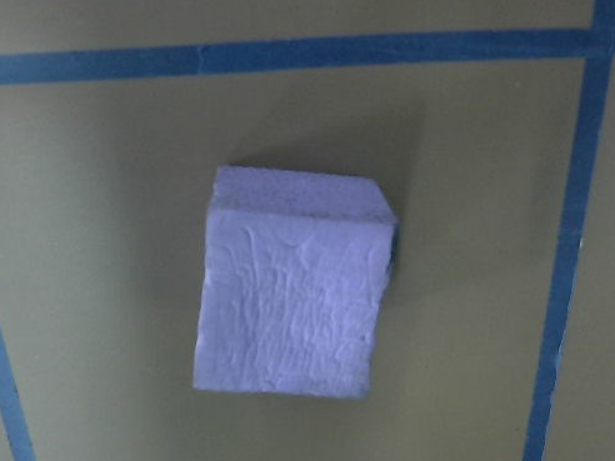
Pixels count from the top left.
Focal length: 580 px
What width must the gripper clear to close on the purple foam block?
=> 0.054 meters
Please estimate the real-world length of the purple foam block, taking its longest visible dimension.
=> 0.080 meters
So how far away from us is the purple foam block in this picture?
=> 0.173 meters
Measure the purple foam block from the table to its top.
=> 0.059 meters
